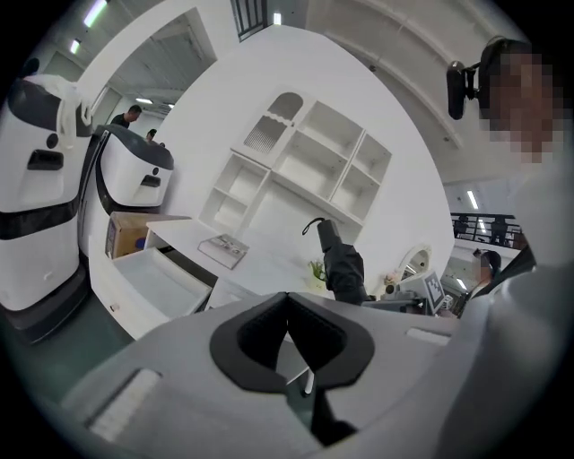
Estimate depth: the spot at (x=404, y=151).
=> 1.11m
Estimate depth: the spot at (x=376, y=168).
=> 0.99m
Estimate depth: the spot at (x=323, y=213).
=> 1.09m
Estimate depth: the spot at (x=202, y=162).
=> 1.01m
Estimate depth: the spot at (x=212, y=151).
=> 1.00m
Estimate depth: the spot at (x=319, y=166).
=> 1.05m
